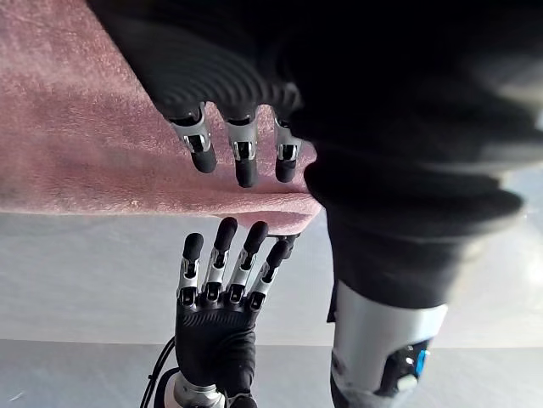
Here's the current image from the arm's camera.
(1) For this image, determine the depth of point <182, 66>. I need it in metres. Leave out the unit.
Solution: 0.070
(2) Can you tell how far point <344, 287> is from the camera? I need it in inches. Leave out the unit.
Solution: 3.6
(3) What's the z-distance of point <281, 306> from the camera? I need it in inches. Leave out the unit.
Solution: 24.5
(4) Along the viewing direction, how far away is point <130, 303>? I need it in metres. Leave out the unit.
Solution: 0.548
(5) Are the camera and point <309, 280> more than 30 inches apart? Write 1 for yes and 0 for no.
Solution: 0
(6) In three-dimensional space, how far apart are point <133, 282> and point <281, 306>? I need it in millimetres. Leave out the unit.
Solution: 330
